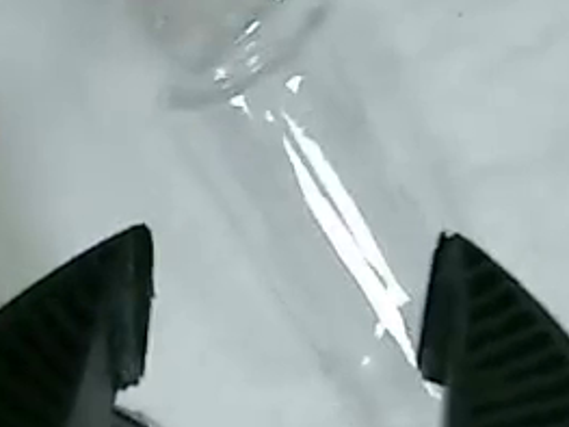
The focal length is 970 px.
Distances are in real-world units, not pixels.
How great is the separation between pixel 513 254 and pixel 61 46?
114mm

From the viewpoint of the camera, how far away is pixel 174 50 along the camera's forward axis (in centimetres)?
20.6

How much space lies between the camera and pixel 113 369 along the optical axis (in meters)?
0.12

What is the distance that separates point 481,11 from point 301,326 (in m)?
0.08

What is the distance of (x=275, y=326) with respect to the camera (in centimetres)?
23.6

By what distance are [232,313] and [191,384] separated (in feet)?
0.08

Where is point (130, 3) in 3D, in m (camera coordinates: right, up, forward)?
(-0.032, 0.044, 0.202)

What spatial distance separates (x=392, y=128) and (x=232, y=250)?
0.152 feet

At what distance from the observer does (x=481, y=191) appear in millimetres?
225

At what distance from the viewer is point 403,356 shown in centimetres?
24.2

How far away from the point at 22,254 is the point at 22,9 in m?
0.06

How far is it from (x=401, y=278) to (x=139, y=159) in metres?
0.07

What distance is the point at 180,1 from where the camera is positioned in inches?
7.97

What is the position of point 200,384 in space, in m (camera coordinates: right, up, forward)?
(-0.021, -0.042, 0.244)

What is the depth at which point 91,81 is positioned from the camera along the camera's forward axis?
0.680 ft

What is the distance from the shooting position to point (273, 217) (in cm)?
22.4

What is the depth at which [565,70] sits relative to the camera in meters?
0.21

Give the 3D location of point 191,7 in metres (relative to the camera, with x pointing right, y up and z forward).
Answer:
(-0.020, 0.043, 0.203)
